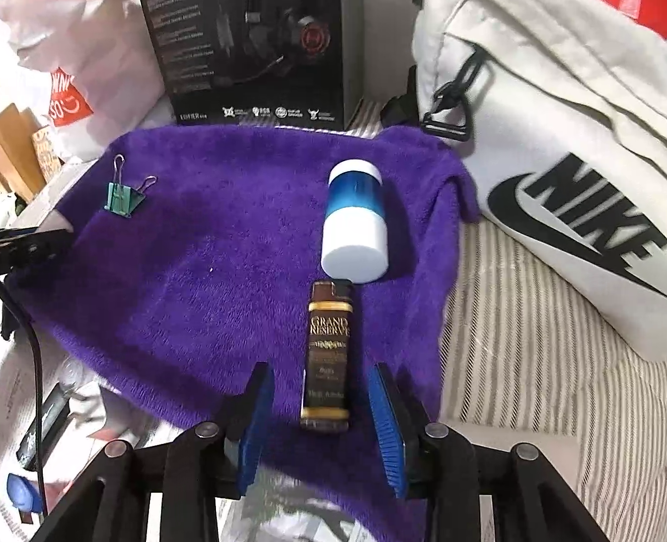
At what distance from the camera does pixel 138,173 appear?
Around 25.9 cm.
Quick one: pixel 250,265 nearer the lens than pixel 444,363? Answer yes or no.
No.
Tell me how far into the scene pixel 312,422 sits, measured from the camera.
Around 12.7 cm.
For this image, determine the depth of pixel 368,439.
Around 12.8 cm.
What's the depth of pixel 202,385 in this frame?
Around 14.5 cm.
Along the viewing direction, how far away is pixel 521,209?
Around 16.9 cm.
